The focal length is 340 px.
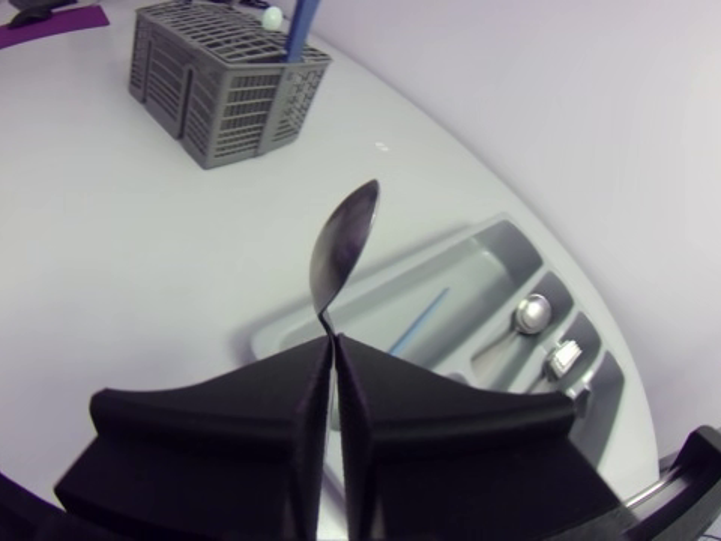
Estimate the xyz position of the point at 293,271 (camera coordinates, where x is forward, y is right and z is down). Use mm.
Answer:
(287, -57, 1)

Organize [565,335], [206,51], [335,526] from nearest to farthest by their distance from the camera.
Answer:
[335,526] → [206,51] → [565,335]

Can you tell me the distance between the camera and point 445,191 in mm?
495

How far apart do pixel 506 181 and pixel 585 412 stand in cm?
48.4

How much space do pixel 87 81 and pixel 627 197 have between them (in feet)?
3.014

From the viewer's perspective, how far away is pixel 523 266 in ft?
1.314

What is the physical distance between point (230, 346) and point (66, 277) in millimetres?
140

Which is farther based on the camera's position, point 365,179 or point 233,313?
point 365,179

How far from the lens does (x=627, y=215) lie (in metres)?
0.501

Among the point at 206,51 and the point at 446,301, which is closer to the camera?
the point at 206,51

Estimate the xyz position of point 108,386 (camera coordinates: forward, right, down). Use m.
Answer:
(0.165, -0.157, 0.077)

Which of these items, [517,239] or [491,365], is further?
[517,239]

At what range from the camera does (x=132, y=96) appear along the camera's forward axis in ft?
1.082

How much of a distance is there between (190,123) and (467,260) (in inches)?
13.69

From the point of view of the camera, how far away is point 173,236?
0.252 meters

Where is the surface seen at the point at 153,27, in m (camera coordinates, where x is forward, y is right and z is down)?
(0.245, -0.217, -0.258)

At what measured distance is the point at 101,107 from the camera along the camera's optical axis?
0.295m

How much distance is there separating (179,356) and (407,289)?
20.8 cm

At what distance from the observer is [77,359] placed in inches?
6.35

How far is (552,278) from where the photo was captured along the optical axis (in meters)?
0.378

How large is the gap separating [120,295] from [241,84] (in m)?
0.201

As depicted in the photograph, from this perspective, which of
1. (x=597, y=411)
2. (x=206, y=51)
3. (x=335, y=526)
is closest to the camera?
(x=335, y=526)

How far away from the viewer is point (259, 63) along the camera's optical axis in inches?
9.85
